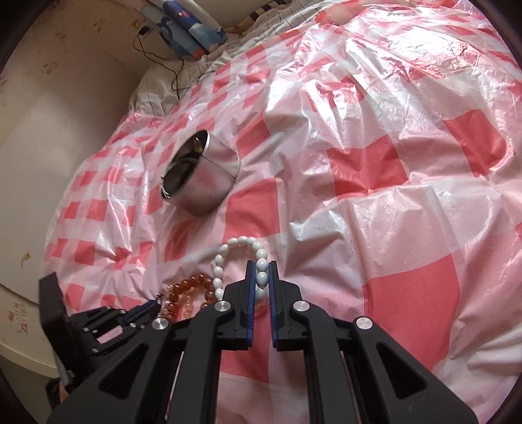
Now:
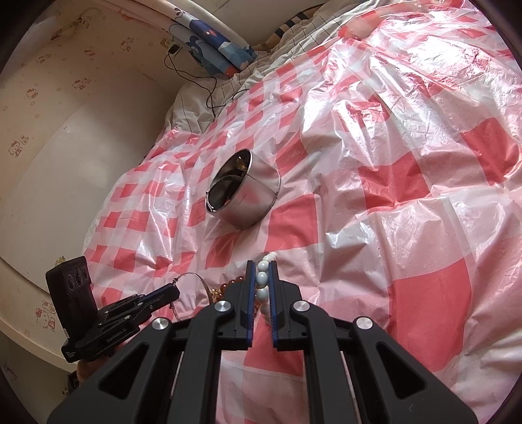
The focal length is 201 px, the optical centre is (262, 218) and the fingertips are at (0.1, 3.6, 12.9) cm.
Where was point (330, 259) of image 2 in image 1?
[295, 252]
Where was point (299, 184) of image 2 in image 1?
[260, 167]
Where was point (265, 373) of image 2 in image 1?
[230, 378]
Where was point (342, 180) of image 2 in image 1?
[308, 163]
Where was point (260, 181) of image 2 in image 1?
[218, 164]
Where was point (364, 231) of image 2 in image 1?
[334, 221]
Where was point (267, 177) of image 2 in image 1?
[225, 160]
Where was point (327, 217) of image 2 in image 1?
[290, 205]
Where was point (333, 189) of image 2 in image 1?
[298, 174]
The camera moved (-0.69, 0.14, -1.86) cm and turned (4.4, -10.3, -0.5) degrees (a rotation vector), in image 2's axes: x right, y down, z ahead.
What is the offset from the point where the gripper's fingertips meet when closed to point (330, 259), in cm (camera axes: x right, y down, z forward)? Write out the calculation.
In image 1: (295, 252)
Lens distortion: too large to triangulate
Depth by eye ~ 13.0 cm
Right of the camera ~ 4.7 cm
Down from the camera ~ 2.8 cm
From the fingertips = (right, down, depth) - fingertips = (4.7, 2.8, 13.0) - (0.1, 3.6, 12.9) = (4.6, -0.8, 0.1) cm
Would closing now pinch that exact spot? maybe
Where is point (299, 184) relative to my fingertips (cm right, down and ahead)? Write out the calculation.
In image 1: (260, 167)
Lens distortion: small
With the camera's turn undone = (260, 167) rotated by (-4.4, 10.3, 0.5) degrees = (297, 183)
Disparity in x = 297 - 299 = -2 px, too small to triangulate
Depth by eye ~ 20.9 cm
Right of the camera ~ 4.0 cm
Down from the camera ~ -3.7 cm
From the fingertips = (right, down, depth) - fingertips = (4.0, -3.7, 20.9) - (0.1, 3.6, 12.9) = (3.9, -7.3, 8.0) cm
Would closing now pinch that exact spot? no
